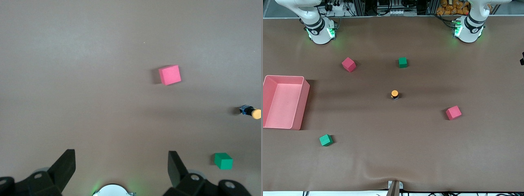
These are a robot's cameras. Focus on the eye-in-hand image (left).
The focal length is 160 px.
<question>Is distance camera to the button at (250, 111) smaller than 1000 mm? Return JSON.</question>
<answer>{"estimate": true}</answer>
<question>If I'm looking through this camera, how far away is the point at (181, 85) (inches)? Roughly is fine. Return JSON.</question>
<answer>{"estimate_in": 25}</answer>
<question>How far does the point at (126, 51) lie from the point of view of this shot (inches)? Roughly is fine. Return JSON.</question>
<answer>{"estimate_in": 24}</answer>
